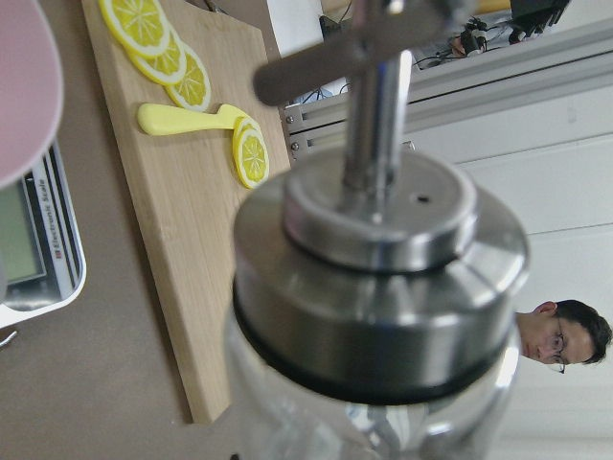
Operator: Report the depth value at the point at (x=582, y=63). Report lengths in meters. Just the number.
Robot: 0.432
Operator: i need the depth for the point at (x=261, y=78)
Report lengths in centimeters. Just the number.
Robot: 15.9
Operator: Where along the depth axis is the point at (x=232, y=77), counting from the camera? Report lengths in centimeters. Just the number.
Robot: 42.2
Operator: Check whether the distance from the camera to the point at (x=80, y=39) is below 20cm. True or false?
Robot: False.
